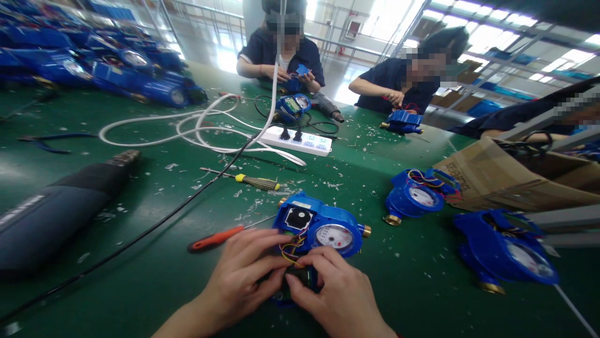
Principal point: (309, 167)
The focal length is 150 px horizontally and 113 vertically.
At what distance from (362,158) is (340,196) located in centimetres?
23.0

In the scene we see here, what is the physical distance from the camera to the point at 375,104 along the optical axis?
100.9cm

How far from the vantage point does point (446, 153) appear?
0.689m

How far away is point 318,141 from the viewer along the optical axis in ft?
1.621

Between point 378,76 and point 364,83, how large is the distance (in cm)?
11.3

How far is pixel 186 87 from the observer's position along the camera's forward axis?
503 mm

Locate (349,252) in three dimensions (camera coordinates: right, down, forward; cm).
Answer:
(6.0, 17.1, 22.0)

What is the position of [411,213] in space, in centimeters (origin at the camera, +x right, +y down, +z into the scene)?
(22.2, 13.3, 31.9)

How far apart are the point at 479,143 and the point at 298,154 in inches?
21.26

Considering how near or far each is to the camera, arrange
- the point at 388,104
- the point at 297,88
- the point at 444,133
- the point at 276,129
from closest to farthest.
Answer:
1. the point at 276,129
2. the point at 297,88
3. the point at 444,133
4. the point at 388,104

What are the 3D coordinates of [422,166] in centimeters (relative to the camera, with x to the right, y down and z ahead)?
(43.5, -0.5, 56.4)

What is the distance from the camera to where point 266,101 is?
2.287ft

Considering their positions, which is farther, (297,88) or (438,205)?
(297,88)

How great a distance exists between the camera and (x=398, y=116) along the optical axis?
0.672 m

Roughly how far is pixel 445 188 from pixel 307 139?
1.318 ft

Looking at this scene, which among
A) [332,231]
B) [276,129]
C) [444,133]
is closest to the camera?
[332,231]

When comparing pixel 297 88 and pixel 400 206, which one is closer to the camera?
pixel 400 206

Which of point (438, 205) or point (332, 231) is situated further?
point (438, 205)

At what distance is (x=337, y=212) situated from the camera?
250 mm

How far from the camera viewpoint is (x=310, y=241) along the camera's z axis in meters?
0.227

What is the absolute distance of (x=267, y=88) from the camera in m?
0.853

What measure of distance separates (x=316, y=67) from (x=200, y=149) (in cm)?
95.7

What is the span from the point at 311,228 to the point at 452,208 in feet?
1.536
